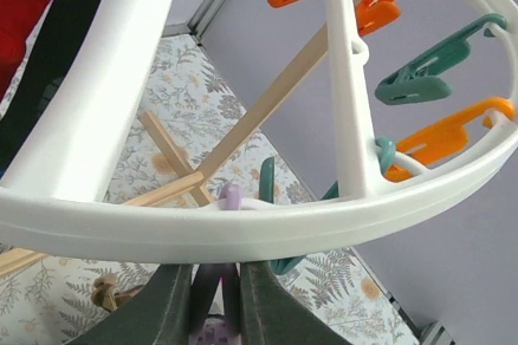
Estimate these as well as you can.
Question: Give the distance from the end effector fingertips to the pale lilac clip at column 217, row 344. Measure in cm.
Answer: Looks like 2.9 centimeters.

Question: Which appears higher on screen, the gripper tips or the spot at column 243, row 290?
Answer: In the image, the gripper tips appear higher than the spot at column 243, row 290.

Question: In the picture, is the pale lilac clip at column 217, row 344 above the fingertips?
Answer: No.

